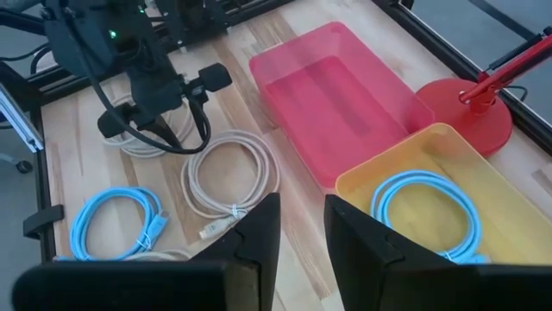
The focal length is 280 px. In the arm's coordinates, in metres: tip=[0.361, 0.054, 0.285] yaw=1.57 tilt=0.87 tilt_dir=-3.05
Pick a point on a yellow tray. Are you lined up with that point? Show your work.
Yellow tray: pixel (405, 160)
Where the gripper would land if it went straight down: (309, 281)
Gap right in the image ≈ 0.155 m
Gap up in the image ≈ 0.165 m
Image right, in the arm's axes = (cos(yaw), sin(yaw)) = (cos(1.57), sin(1.57)) = (0.001, 1.000)
Image up, in the arm's axes = (-sin(yaw), cos(yaw)) = (-1.000, 0.001)
Move = gap right · image right + gap up · image up = 0.155 · (0.001, 1.000) + 0.165 · (-1.000, 0.001) = (-0.165, 0.155) m
New position = tip + move = (0.361, 0.054) + (-0.165, 0.155) = (0.196, 0.209) m
Length of the move = √((-0.165)² + 0.155²) = 0.226 m
Lined up (within 0.02 m)? 0.226 ≥ 0.02, so no
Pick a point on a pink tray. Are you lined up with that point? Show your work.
Pink tray: pixel (332, 95)
Where the gripper would land if it went straight down: (309, 281)
Gap right in the image ≈ 0.059 m
Gap up in the image ≈ 0.305 m
Image right, in the arm's axes = (cos(yaw), sin(yaw)) = (cos(1.57), sin(1.57)) = (0.001, 1.000)
Image up, in the arm's axes = (-sin(yaw), cos(yaw)) = (-1.000, 0.001)
Move = gap right · image right + gap up · image up = 0.059 · (0.001, 1.000) + 0.305 · (-1.000, 0.001) = (-0.305, 0.059) m
New position = tip + move = (0.361, 0.054) + (-0.305, 0.059) = (0.056, 0.113) m
Length of the move = √((-0.305)² + 0.059²) = 0.311 m
Lined up (within 0.02 m)? 0.311 ≥ 0.02, so no
